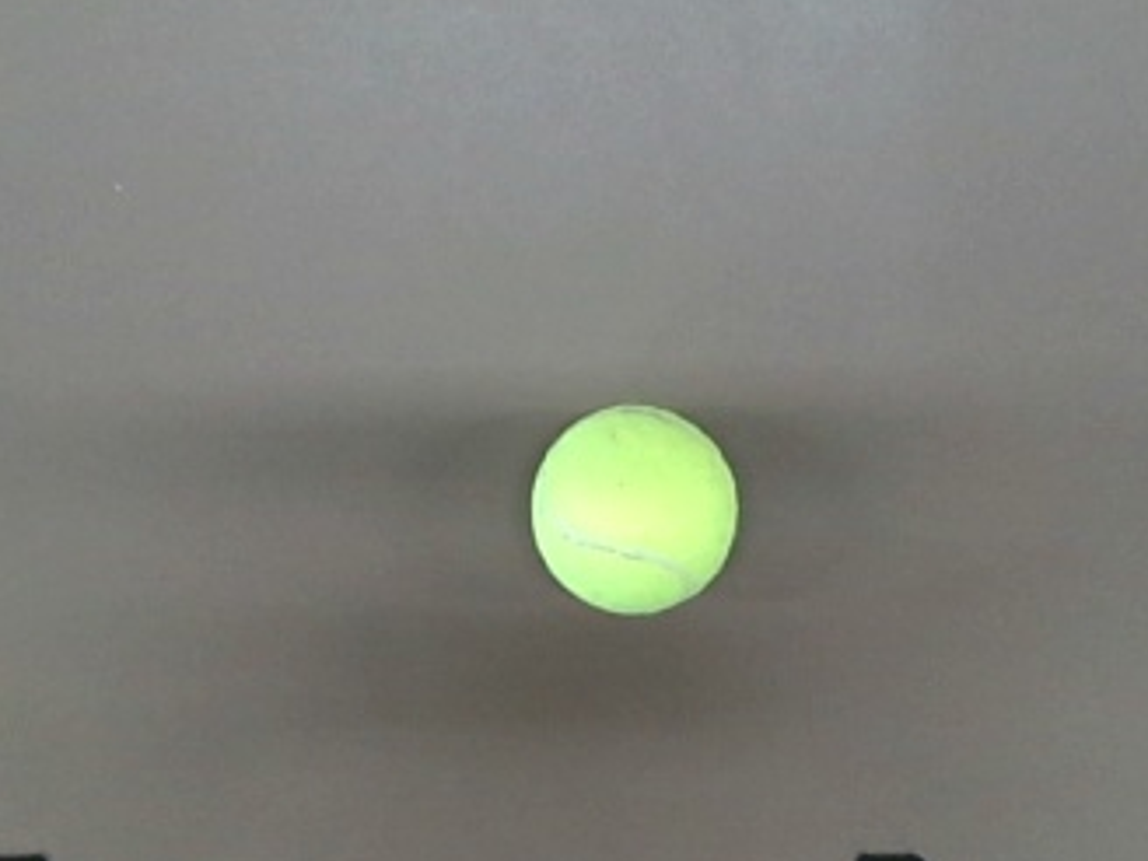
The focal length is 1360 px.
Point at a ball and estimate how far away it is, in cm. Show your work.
Pixel: (635, 509)
Edge pixels: (530, 511), (740, 511)
Size in pixels = 740 - 530 = 210 px
Actual size ≈ 6.6 cm
Distance from the camera = focal length × actual size / size in pixels = 1360 × 6.6 / 210 = 42.7 cm
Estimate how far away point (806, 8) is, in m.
0.440
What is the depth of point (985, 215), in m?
0.449
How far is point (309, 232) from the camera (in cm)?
45.6
